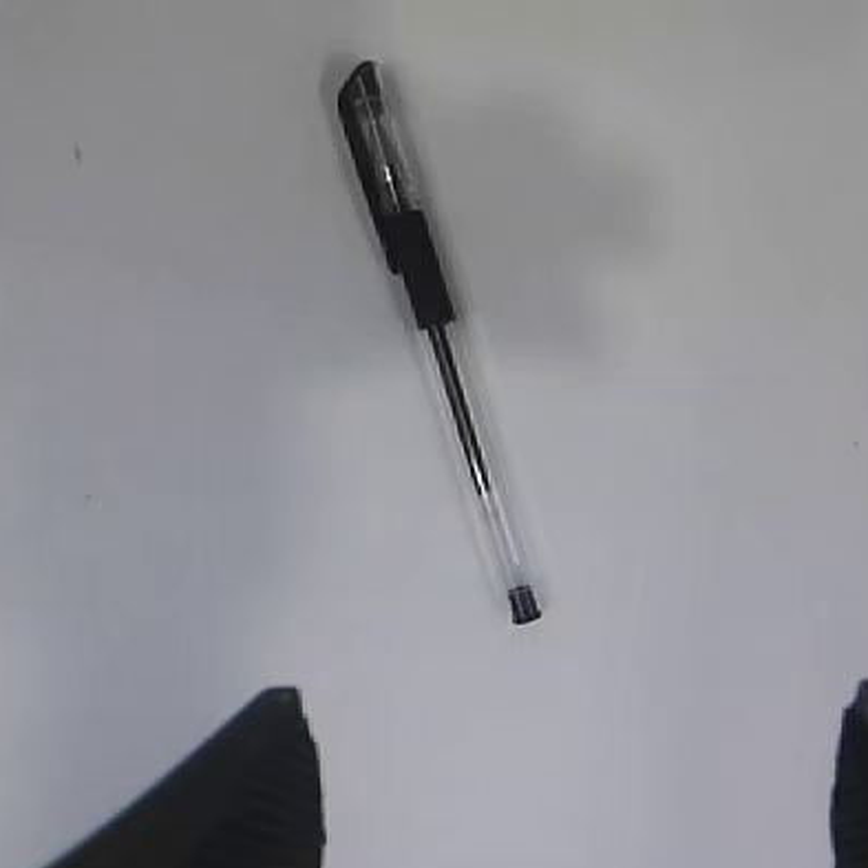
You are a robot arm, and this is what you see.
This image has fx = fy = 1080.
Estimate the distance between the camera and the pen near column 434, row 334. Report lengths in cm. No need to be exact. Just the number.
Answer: 29
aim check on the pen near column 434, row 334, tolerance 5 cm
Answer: yep
